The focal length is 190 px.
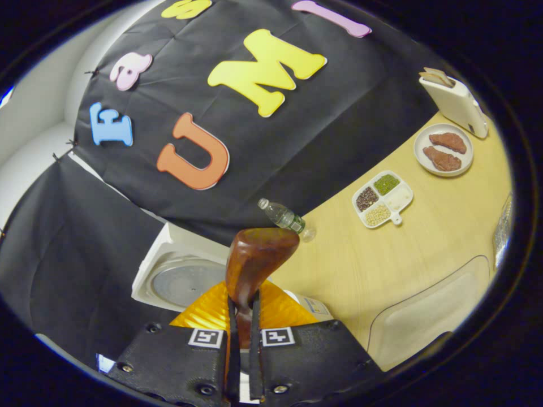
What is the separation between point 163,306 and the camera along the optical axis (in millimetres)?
239

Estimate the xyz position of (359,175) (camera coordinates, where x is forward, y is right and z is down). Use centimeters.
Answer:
(60.8, 33.0, -11.6)

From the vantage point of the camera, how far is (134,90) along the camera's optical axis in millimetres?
457

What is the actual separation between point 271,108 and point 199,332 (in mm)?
633

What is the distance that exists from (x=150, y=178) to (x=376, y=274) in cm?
90.6

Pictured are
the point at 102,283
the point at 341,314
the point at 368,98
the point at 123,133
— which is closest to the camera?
the point at 341,314

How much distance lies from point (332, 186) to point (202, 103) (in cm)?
58.6

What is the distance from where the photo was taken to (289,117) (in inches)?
21.14

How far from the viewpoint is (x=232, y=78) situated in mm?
470

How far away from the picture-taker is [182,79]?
462 millimetres

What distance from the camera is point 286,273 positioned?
544 millimetres

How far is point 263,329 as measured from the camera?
6.6 cm

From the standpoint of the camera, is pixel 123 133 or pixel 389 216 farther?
pixel 123 133

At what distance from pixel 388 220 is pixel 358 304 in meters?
0.230

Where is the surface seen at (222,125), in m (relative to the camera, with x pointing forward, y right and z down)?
(0.572, -0.162, -0.315)

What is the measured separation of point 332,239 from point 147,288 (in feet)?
1.553

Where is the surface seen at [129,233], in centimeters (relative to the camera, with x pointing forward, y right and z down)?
(70.8, -72.1, 17.4)

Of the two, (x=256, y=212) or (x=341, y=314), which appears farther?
(x=256, y=212)

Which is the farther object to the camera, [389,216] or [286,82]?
[286,82]

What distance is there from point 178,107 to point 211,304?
723 millimetres

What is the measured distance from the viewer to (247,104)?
1.718 feet

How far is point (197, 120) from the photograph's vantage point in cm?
56.1

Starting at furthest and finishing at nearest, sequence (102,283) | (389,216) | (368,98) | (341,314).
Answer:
(102,283) → (368,98) → (389,216) → (341,314)
